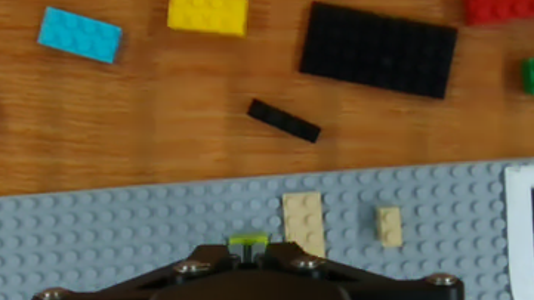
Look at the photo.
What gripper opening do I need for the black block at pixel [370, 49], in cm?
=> 2.9
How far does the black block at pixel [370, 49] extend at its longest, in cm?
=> 6.2
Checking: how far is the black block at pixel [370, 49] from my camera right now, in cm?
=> 28.3
